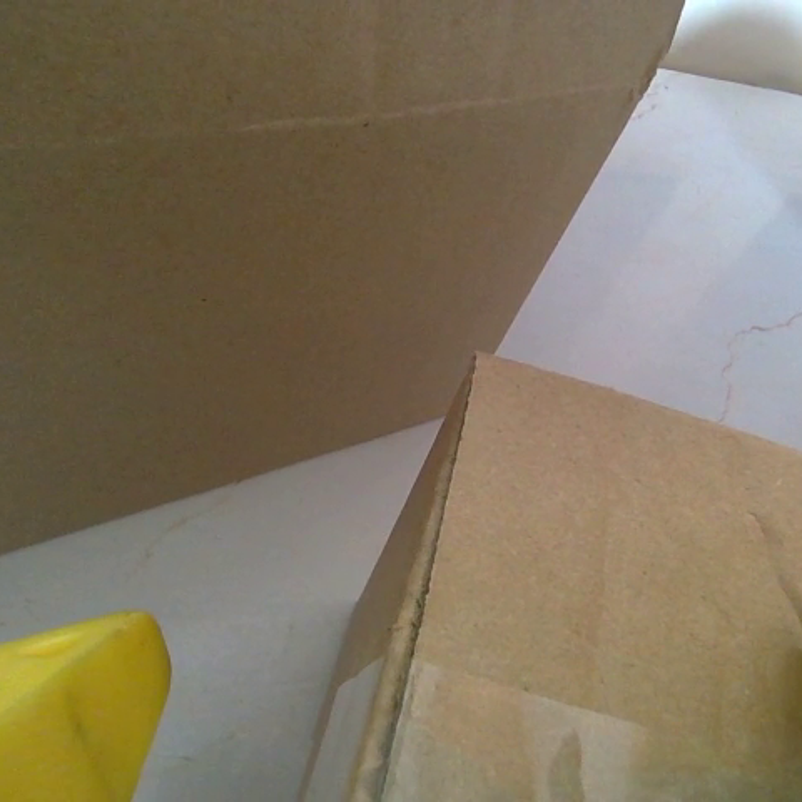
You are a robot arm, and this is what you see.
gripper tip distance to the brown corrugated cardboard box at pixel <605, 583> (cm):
1.9
